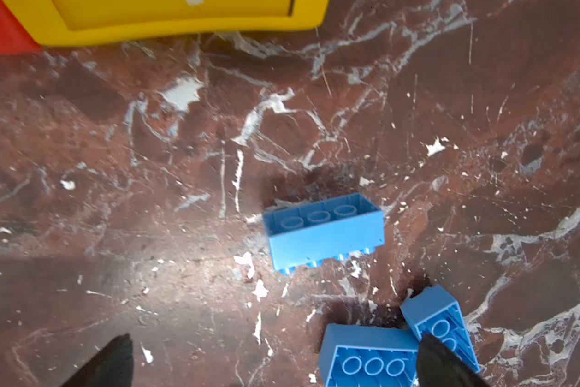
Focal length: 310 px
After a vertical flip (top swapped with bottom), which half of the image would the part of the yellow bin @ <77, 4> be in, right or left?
left

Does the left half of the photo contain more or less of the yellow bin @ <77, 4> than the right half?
more

